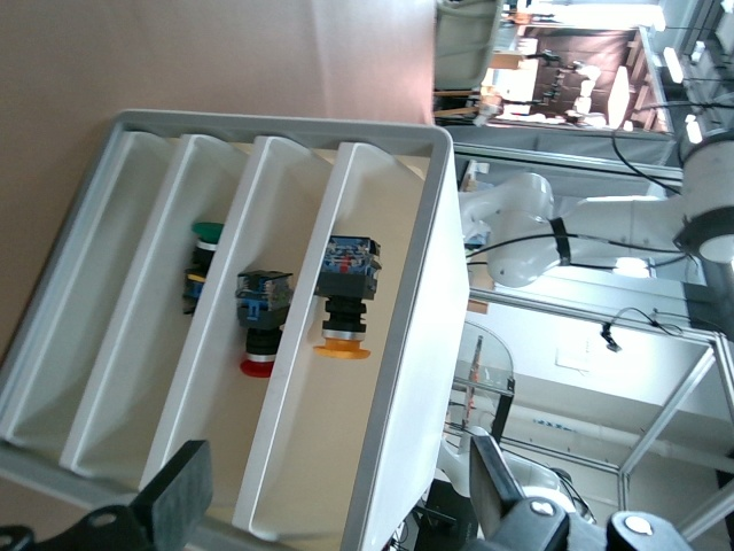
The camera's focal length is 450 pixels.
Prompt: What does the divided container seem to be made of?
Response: It seems to be made of plastic.

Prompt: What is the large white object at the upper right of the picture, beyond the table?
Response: It is a white robot arm with dark joints and cables.

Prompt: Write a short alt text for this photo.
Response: Divided tray of parts in a robotics lab

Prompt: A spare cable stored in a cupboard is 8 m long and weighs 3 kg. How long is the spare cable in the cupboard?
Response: 8 m

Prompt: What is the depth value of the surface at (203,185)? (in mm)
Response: Approx. 361 mm.

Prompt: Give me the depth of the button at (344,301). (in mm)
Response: Approx. 290 mm.

